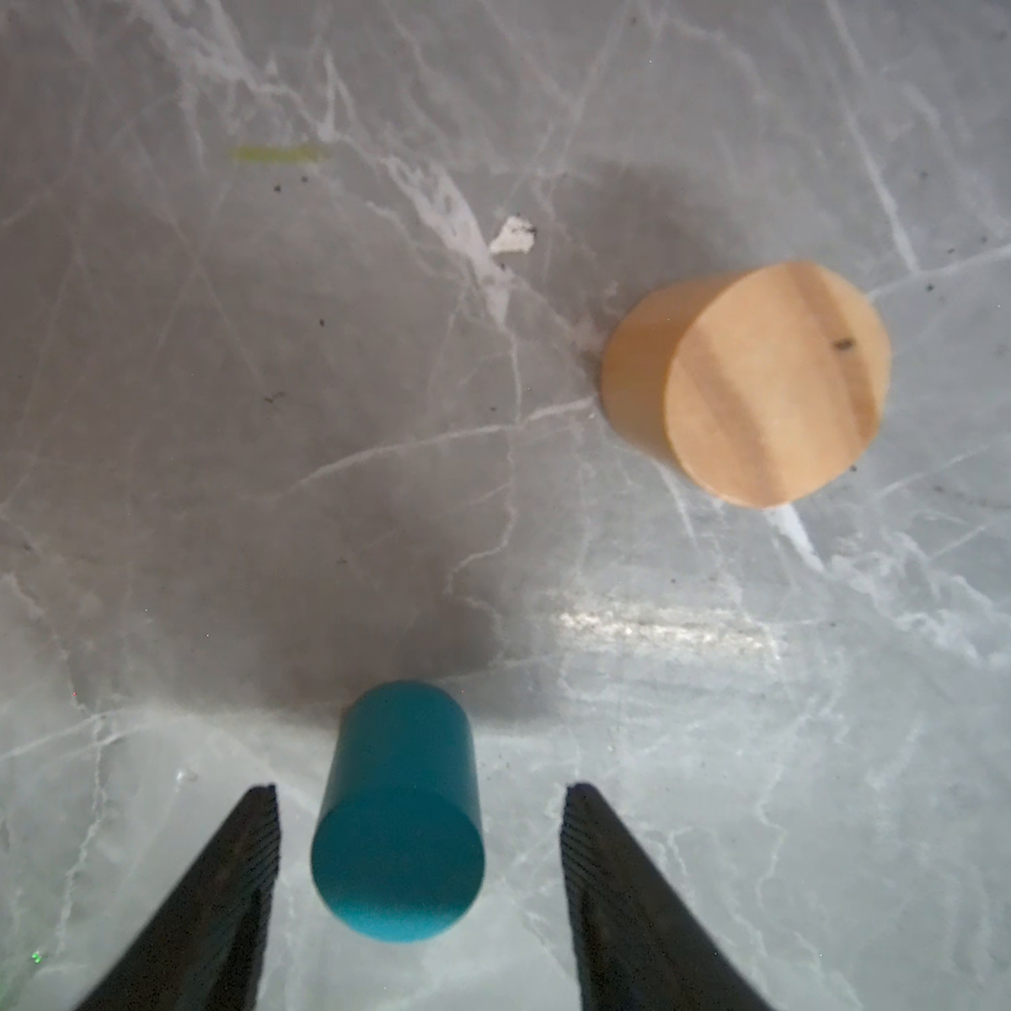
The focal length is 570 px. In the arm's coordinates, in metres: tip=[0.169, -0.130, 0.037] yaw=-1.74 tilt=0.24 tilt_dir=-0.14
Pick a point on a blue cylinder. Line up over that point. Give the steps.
Blue cylinder: at (400, 861)
Spot straight below the gripper: (417, 821)
Error right in the picture ≈ -0.003 m
Error up in the picture ≈ -0.008 m
Picture right, in the arm's axes = (cos(yaw), sin(yaw)) = (cos(-1.74), sin(-1.74)) = (-0.168, -0.986)
Picture up, in the arm's axes = (-sin(yaw), cos(yaw)) = (0.986, -0.168)
Move = error right · picture right + error up · picture up = -0.003 · (-0.168, -0.986) + (-0.008) · (0.986, -0.168) = (-0.007, 0.004) m
Goal = tip + move = (0.169, -0.130) + (-0.007, 0.004) = (0.162, -0.126) m
Distance to move = √((-0.007)² + 0.004²) = 0.008 m
Lined up before the move (within 0.02 m)? 0.008 < 0.02, so yes
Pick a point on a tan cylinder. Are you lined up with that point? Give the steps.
Tan cylinder: at (748, 363)
Spot straight below the gripper: (417, 821)
Error right in the picture ≈ 0.045 m
Error up in the picture ≈ 0.070 m
Picture right, in the arm's axes = (cos(yaw), sin(yaw)) = (cos(-1.74), sin(-1.74)) = (-0.168, -0.986)
Picture up, in the arm's axes = (-sin(yaw), cos(yaw)) = (0.986, -0.168)
Move = error right · picture right + error up · picture up = 0.045 · (-0.168, -0.986) + 0.070 · (0.986, -0.168) = (0.061, -0.056) m
Goal = tip + move = (0.169, -0.130) + (0.061, -0.056) = (0.230, -0.186) m
Distance to move = √(0.061² + (-0.056)²) = 0.083 m
Lined up (within 0.02 m)? 0.083 ≥ 0.02, so no
